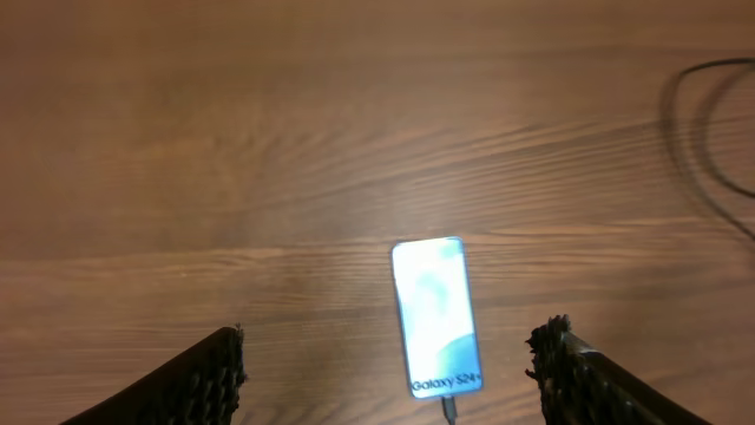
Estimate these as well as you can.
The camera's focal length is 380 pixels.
(1) In the tool frame, what's the up-or-down component of the offset to the phone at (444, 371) from the tool axis? Use a full sentence.
Solution: Seen from the wrist camera, the phone sits off the gripper axis vertically, at 24.2 cm down.
(2) Tell me the sideways offset of the phone relative to the end effector. Use a full sentence.
Solution: The side-to-side move that centers the gripper on the phone is 6.7 cm right.
(3) Would moving the gripper 14 cm in its pointing direction leave it still before the phone? Answer yes or no.
Solution: yes
